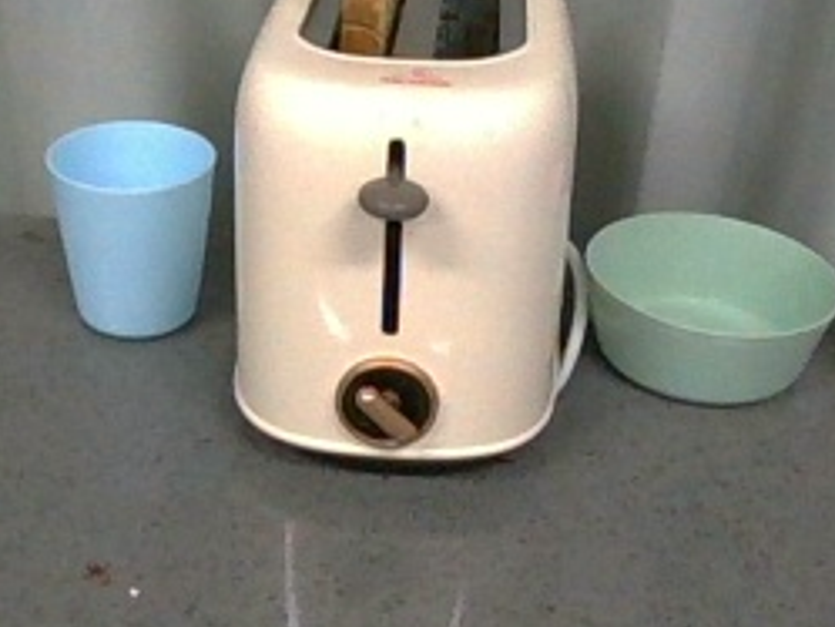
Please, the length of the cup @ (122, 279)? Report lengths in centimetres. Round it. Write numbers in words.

Eleven centimetres.

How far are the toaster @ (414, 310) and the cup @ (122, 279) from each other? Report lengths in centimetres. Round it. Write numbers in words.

Eighteen centimetres.

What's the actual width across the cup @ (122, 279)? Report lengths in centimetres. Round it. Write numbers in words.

Seven centimetres.

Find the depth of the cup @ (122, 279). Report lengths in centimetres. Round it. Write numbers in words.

Sixty-two centimetres.

